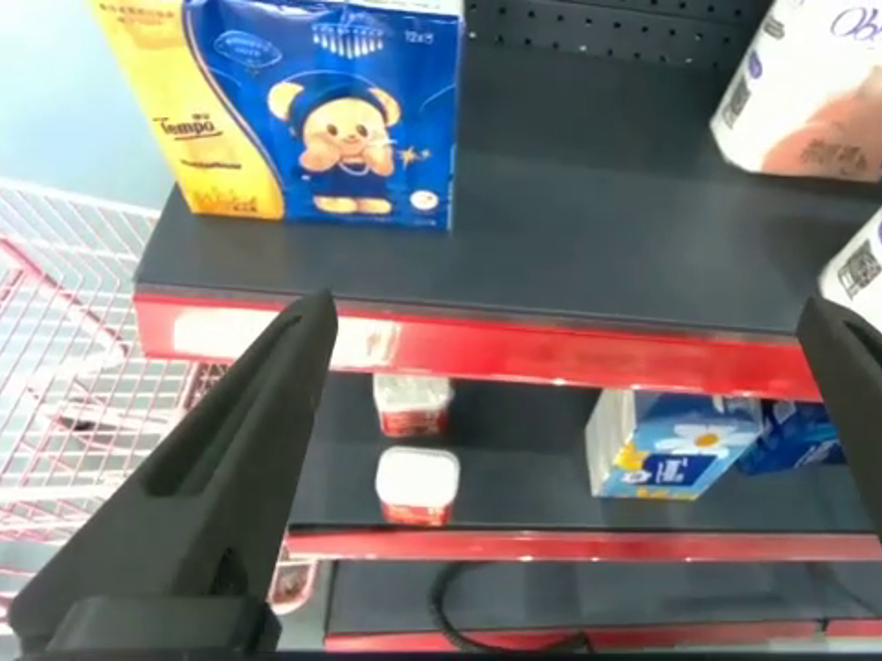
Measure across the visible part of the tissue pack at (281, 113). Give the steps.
Physical size ≈ 15.8 cm
Edges: (147, 113), (454, 113)
Size in pixels = 454 - 147 = 307 px
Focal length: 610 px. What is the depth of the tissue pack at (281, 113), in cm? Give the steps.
Depth = focal length * physical size / size in pixels = 610 * 15.8 / 307 = 31.4 cm
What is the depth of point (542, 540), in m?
0.72
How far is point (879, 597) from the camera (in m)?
1.13
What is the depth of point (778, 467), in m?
0.80
